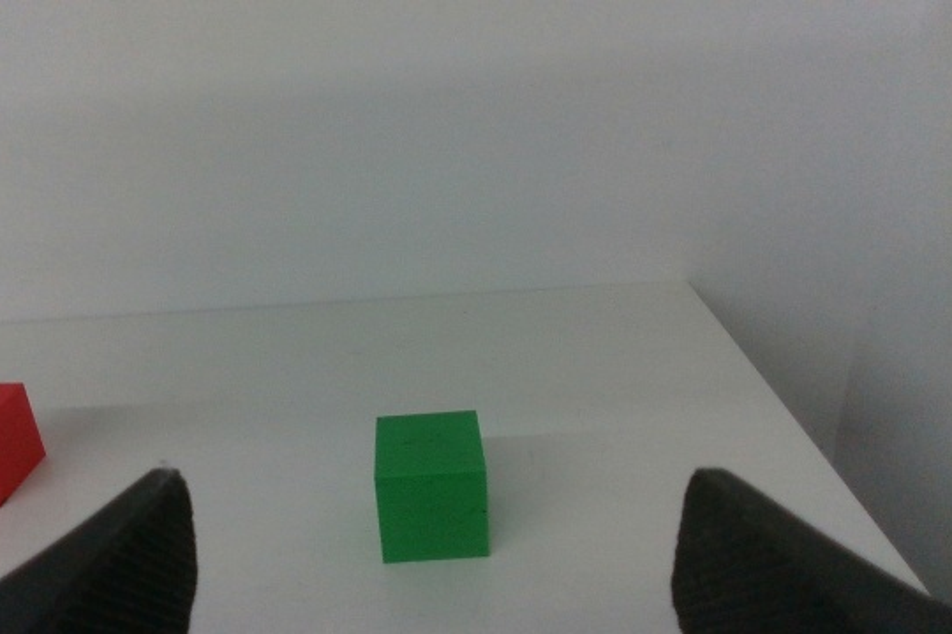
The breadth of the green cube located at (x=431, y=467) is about 4.9 cm.
